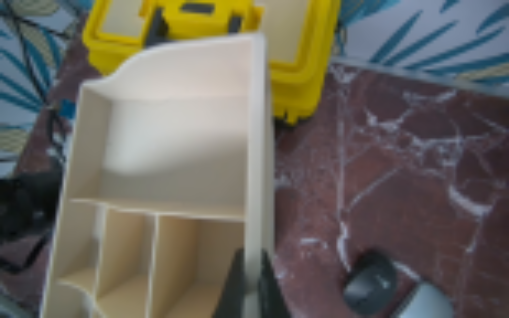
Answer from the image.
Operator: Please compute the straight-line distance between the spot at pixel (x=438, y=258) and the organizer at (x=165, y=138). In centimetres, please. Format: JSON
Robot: {"estimate_cm": 46.1}
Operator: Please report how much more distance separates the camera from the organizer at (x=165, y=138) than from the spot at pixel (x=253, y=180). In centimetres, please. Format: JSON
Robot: {"estimate_cm": 7.4}
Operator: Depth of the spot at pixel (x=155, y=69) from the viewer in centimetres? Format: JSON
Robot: {"estimate_cm": 12.9}
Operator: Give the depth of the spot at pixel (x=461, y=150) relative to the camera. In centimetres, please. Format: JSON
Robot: {"estimate_cm": 32.4}
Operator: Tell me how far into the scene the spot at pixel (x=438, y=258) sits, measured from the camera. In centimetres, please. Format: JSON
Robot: {"estimate_cm": 30.6}
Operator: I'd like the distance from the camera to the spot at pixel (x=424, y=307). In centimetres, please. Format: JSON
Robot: {"estimate_cm": 28.4}
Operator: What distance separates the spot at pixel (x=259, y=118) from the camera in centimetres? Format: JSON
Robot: {"estimate_cm": 8.9}
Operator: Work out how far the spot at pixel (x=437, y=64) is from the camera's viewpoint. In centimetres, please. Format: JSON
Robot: {"estimate_cm": 34.8}
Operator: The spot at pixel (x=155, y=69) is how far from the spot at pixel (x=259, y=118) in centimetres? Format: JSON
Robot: {"estimate_cm": 9.3}
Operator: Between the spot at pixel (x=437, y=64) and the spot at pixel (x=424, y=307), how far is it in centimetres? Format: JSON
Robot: {"estimate_cm": 40.7}
